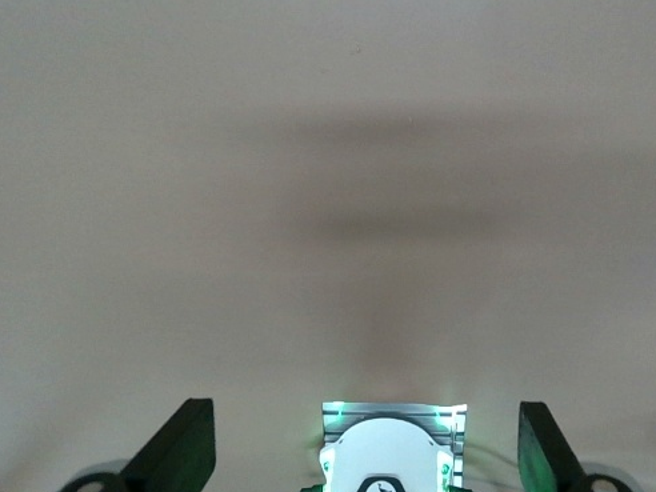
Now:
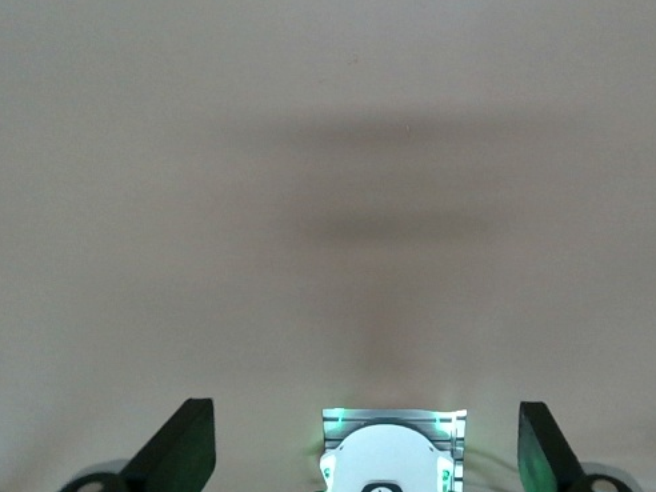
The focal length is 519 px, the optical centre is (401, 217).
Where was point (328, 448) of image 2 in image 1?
[328, 442]
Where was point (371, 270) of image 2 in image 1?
[372, 263]
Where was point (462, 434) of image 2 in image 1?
[461, 428]
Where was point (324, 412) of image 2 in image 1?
[324, 406]
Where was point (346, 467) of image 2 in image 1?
[345, 460]
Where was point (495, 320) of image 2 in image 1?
[496, 315]
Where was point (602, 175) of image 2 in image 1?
[605, 169]
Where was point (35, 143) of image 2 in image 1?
[34, 132]
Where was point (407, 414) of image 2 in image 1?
[407, 408]
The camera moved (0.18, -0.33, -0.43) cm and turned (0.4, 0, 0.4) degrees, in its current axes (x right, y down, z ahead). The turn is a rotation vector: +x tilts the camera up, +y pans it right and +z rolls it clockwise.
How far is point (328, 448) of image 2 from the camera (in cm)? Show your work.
Same point in image 1: (328, 442)
Lens distortion: small
Without the rotation = (328, 442) rotated by (-0.4, 0, -0.4) degrees = (329, 447)
Parallax in x = 329 - 328 = 1 px, too small to triangulate
Depth ≈ 72.2 cm
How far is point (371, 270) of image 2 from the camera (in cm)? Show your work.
Same point in image 1: (372, 263)
Lens distortion: small
Without the rotation = (372, 263) rotated by (-0.4, 0, -0.4) degrees = (372, 267)
Parallax in y = 267 - 270 = -3 px, too small to triangulate
Depth ≈ 60.9 cm
